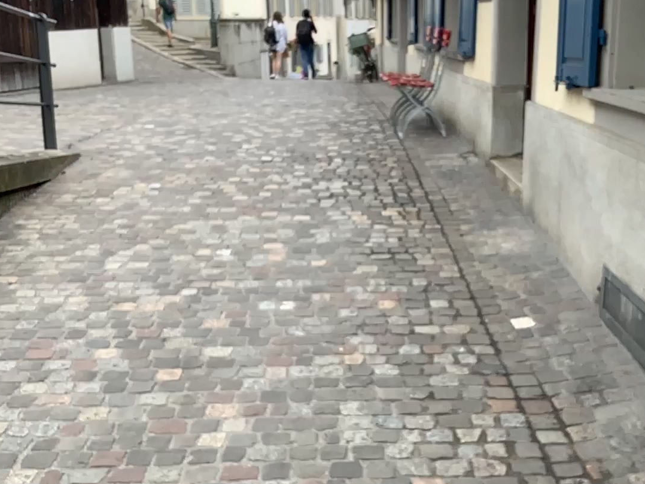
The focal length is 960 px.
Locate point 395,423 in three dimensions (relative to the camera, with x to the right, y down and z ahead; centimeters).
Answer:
(24, 59, 311)

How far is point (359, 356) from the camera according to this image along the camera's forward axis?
12.0ft

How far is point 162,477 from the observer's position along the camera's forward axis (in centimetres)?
283

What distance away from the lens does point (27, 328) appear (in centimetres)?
398

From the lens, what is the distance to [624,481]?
2.68m

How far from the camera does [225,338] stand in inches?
151

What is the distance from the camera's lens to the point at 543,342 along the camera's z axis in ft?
12.2

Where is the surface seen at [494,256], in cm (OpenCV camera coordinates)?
(88, 8, 483)

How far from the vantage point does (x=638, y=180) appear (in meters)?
3.33

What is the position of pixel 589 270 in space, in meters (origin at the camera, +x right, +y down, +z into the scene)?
(1.15, 0.12, 4.07)

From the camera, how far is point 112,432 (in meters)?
3.10

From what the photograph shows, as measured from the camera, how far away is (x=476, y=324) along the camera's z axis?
3.94 metres
